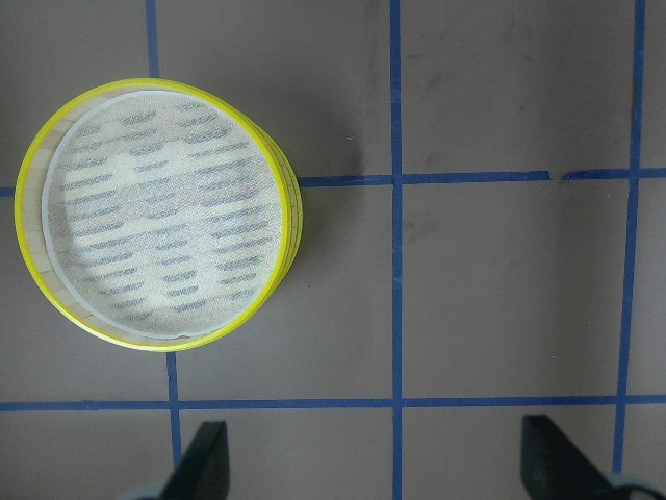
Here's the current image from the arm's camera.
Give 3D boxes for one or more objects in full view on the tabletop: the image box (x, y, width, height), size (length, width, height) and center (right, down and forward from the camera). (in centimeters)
round yellow-rimmed container: [15, 78, 288, 274]; [22.2, 21.3, 12.3]; [-13.9, -3.2, 43.8] cm

